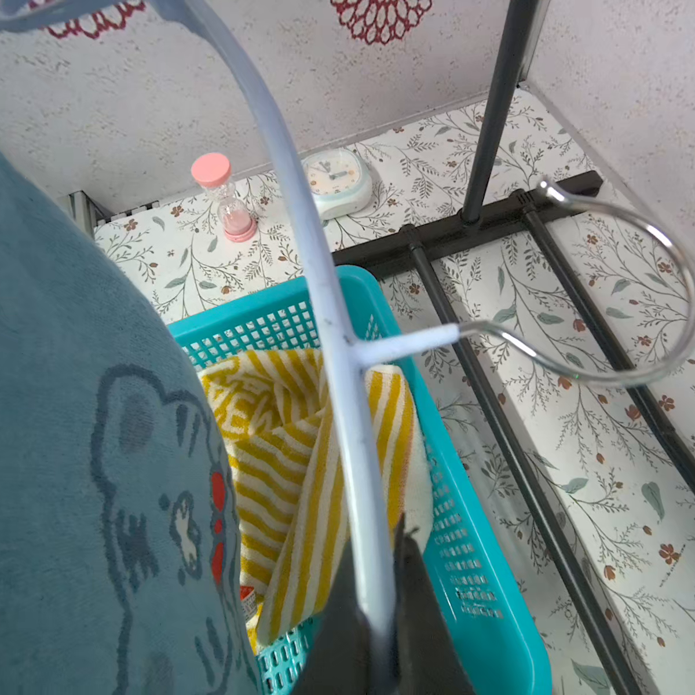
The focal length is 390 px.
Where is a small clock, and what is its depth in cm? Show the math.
Location: (340, 179)
Opposite edges: (330, 149), (350, 213)
Apparent size = sqrt((350 - 330)**2 + (213 - 149)**2) = 67 px
Actual size ~ 9.5 cm
Distance = focal length * actual size / apparent size = 390 * 9.5 / 67 = 55.3 cm
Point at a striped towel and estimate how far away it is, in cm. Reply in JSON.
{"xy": [267, 389], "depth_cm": 40.2}
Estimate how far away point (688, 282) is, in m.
0.485
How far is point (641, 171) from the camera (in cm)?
55.7
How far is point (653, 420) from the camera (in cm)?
39.9
